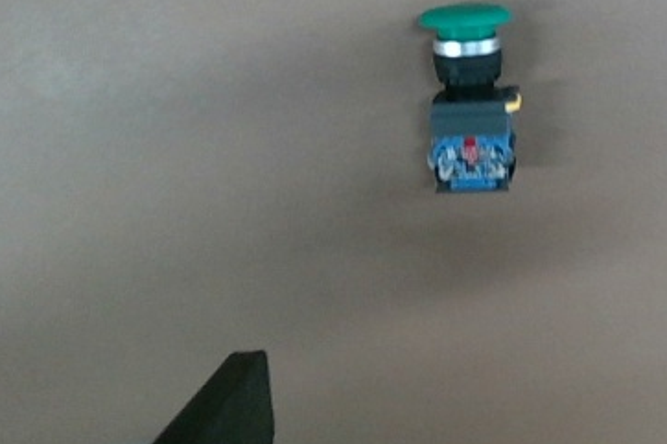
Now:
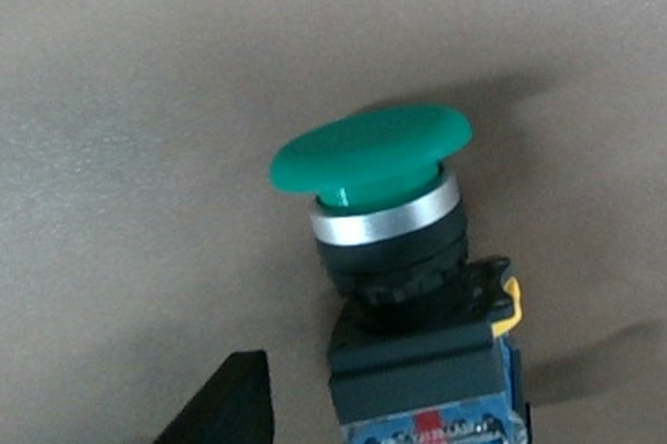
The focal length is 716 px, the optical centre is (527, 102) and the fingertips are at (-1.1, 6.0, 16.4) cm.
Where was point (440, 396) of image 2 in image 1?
[477, 131]
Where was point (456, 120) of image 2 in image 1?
[506, 11]
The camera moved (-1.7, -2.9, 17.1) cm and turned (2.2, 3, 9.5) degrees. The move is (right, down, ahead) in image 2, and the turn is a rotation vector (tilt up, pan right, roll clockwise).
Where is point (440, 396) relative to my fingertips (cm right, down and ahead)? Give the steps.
In image 1: (477, 131)
Lens distortion: small
Without the rotation = (477, 131) rotated by (-2.2, -3, -9.5) degrees = (447, 170)
Disparity in y = 170 - 396 = -226 px
Pixels from centre = 170 - 102 = 68 px
Depth = (focal length · move down - pixels from centre · move ahead) / disparity = (716 · (-2.9) - 68 · 17.1) / (-226) = (-2076.4 - 1162.8) / (-226) = -3239.2 / (-226) = 14.3 cm
Right of the camera = (x - centre x) · depth / focal length = (440 - 527) · 14.3 / 716 = -1.7 cm
Down from the camera = (y - centre y) · depth / focal length = (396 - 102) · 14.3 / 716 = 5.9 cm
Offset = (right, down, depth) - fingertips = (-1.7, 5.9, 14.3) - (-1.1, 6.0, 16.4) = (-0.6, -0.1, -2.1) cm
Between the fingers? yes
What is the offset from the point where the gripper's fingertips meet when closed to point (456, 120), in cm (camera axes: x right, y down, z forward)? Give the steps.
In image 1: (506, 11)
Lens distortion: small
Without the rotation = (506, 11) rotated by (-2.2, -3, -9.5) degrees = (456, 46)
Disparity in y = 46 - 120 = -74 px
Pixels from centre = 46 - 102 = -56 px
Depth = (focal length · move down - pixels from centre · move ahead) / disparity = (716 · (-2.9) - (-56) · 17.1) / (-74) = (-2076.4 - (-957.6)) / (-74) = -1118.8 / (-74) = 15.1 cm
Right of the camera = (x - centre x) · depth / focal length = (456 - 527) · 15.1 / 716 = -1.5 cm
Down from the camera = (y - centre y) · depth / focal length = (120 - 102) · 15.1 / 716 = 0.4 cm
Offset = (right, down, depth) - fingertips = (-1.5, 0.4, 15.1) - (-1.1, 6.0, 16.4) = (-0.4, -5.6, -1.3) cm
Between the fingers? no
